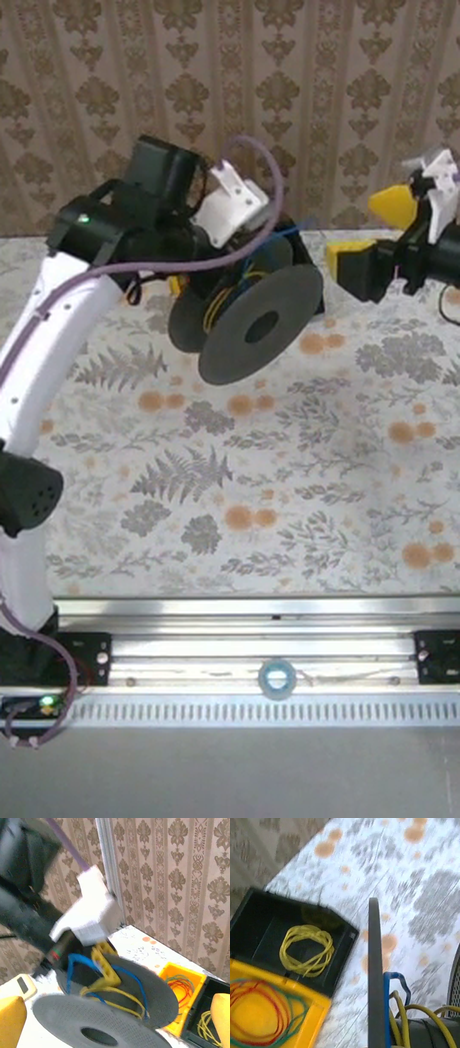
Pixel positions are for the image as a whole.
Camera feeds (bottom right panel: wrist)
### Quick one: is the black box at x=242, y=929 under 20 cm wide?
yes

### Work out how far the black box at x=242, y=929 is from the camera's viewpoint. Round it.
~42 cm

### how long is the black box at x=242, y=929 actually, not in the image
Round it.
~18 cm

